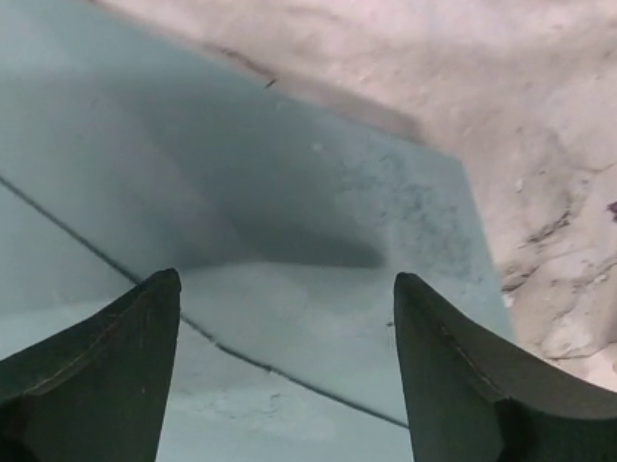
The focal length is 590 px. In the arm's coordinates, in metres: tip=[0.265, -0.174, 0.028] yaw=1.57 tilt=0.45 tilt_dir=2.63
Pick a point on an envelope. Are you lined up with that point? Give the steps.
Envelope: pixel (37, 153)
Where the gripper would land: (276, 256)
Offset right in the image: about -0.055 m
Offset up in the image: about 0.036 m
Image right, in the arm's axes = (cos(yaw), sin(yaw)) = (cos(1.57), sin(1.57)) = (0.001, 1.000)
Image up, in the arm's axes = (-sin(yaw), cos(yaw)) = (-1.000, 0.001)
Move = offset right * image right + offset up * image up = -0.055 * (0.001, 1.000) + 0.036 * (-1.000, 0.001) = (-0.036, -0.055) m
Target = tip + move = (0.265, -0.174) + (-0.036, -0.055) = (0.229, -0.229) m
Distance to move = sqrt((-0.036)^2 + (-0.055)^2) = 0.066 m
Lined up (within 0.02 m)? 0.066 >= 0.02, so no
